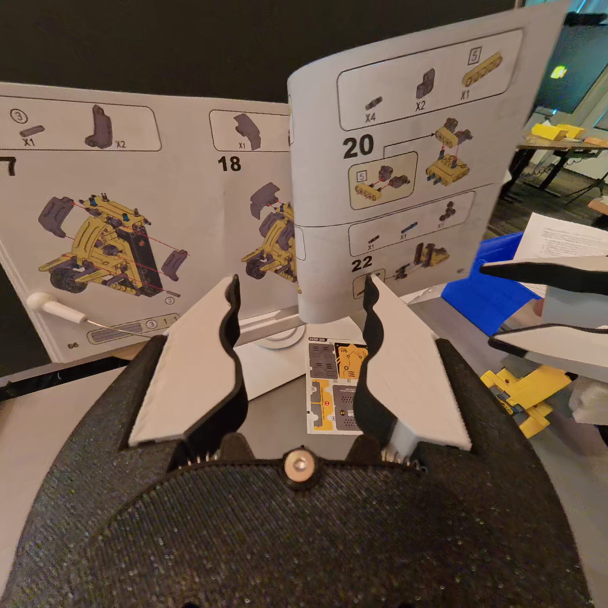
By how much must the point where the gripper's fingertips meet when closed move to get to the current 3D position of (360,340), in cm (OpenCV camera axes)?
(8.2, 6.7, 21.6)

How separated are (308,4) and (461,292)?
1.392 feet

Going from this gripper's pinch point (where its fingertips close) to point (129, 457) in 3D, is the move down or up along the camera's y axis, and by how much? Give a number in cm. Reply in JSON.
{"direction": "down", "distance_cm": 4.9}

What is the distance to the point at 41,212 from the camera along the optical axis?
0.388ft

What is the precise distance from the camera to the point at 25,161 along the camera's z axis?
10.9 centimetres

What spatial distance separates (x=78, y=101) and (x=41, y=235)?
0.062 meters

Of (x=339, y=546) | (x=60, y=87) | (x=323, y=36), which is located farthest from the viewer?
(x=323, y=36)

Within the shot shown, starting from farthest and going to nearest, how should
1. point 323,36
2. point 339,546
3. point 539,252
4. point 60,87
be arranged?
1. point 539,252
2. point 323,36
3. point 60,87
4. point 339,546

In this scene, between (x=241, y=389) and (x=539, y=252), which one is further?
(x=539, y=252)

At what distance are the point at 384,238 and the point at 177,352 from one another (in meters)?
0.116

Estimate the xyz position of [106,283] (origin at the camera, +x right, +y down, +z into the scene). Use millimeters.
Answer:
(-108, -11, 140)

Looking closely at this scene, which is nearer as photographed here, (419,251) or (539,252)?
(419,251)

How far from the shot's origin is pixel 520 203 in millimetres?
3380

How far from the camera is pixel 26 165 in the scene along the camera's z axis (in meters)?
0.110

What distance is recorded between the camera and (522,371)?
278 millimetres

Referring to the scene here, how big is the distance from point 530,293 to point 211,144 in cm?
41.7

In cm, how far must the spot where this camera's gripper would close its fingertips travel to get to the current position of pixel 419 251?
7.2

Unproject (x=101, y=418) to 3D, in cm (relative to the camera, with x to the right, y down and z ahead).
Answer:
(-5.1, 2.9, 6.4)

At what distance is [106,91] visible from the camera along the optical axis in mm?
111

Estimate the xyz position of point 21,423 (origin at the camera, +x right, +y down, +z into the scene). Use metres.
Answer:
(-0.263, 0.112, 0.237)

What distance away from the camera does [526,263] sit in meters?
0.167

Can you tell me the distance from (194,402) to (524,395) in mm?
340

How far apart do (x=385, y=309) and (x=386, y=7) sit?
0.185 meters

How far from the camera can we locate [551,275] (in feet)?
0.539

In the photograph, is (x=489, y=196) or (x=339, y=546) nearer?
(x=339, y=546)

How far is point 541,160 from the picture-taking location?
3653 millimetres

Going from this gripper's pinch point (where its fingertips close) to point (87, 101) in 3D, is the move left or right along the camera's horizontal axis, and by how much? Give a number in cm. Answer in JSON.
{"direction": "left", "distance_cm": 9.3}
